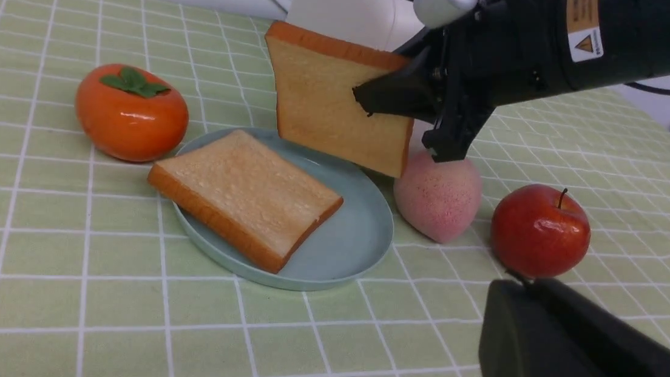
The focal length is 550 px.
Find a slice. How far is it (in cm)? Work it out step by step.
Position in the image: (262, 204)
Edge pixels: (193, 150), (307, 237)
Apparent size = sqrt((307 - 193)^2 + (237 - 150)^2) = 143 px
Physical size ≈ 10.9 cm
Distance = focal length * physical size / apparent size = 550 * 10.9 / 143 = 41.9 cm
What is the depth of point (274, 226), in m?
0.39
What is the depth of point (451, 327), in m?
0.41
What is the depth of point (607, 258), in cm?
56.5
